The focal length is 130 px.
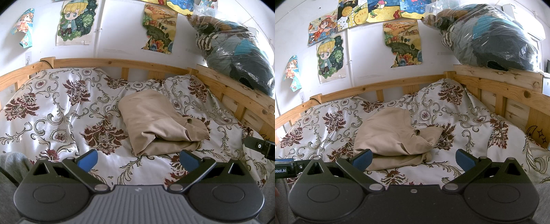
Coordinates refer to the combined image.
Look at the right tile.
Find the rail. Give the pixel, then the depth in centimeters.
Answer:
[498, 85], 44.9 centimeters

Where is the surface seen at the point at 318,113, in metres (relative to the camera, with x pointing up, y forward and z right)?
(0.034, 0.624, -0.579)

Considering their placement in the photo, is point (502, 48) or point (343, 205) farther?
point (502, 48)

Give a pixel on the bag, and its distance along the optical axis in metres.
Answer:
(489, 38), 0.381 metres

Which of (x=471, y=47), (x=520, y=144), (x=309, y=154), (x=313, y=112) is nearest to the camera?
(x=520, y=144)

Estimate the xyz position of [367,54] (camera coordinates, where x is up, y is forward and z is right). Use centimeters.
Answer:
(48.1, 82.0, -35.2)

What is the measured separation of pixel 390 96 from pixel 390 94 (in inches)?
0.64

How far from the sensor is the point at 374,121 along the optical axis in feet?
1.63

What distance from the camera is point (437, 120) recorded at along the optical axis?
0.59 metres

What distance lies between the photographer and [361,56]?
817 millimetres

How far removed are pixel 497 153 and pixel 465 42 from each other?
20.67 inches

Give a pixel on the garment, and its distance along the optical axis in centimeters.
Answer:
[391, 136], 39.7 centimeters

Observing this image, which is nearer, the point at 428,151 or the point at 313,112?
the point at 428,151

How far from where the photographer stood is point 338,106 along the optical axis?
74.2 cm

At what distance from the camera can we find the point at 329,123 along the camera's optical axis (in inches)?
24.25

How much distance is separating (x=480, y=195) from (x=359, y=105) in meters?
0.89

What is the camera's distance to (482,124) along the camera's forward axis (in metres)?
0.40

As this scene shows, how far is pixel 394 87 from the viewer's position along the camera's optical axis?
894 millimetres

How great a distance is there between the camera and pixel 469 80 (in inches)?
26.61

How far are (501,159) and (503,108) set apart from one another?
0.991 ft
